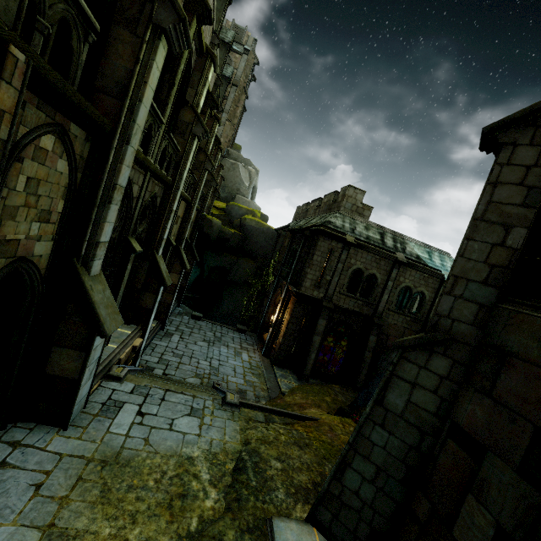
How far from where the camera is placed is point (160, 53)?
229 inches

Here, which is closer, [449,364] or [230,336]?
[449,364]

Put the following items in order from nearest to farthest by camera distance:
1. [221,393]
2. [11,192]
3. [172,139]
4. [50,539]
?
1. [11,192]
2. [50,539]
3. [172,139]
4. [221,393]

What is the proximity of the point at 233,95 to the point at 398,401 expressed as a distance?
4114 centimetres

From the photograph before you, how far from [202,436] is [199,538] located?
102 inches

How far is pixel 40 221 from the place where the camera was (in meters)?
4.78

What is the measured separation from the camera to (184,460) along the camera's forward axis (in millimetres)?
6484

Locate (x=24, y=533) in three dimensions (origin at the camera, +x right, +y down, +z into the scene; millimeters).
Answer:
(-3819, 4095, 4207)

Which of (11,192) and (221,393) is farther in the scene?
(221,393)

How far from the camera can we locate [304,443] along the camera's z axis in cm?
811

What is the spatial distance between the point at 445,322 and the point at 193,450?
656cm

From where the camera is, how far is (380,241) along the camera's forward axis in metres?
18.2

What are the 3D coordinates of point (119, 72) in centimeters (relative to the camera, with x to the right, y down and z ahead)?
(-305, -400, 546)

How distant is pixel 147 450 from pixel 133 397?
200 centimetres

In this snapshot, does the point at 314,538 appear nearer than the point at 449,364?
No

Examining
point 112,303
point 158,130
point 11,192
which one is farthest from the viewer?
point 158,130

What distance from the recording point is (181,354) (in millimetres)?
15805

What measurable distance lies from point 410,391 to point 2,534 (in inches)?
274

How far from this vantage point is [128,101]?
18.2 feet

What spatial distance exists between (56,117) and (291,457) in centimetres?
913

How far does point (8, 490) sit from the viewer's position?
468 centimetres

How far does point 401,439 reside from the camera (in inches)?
196

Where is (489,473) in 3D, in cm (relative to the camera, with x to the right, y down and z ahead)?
(310, 288, 383)
